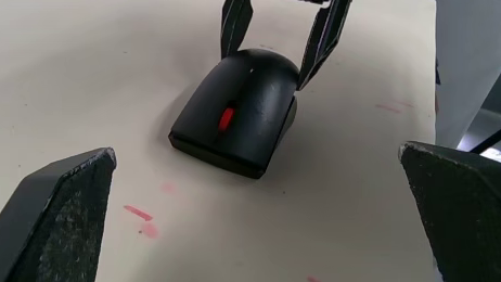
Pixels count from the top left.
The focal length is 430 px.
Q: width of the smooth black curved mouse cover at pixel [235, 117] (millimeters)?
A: 58 millimeters
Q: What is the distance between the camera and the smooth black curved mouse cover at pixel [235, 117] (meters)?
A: 0.234 meters
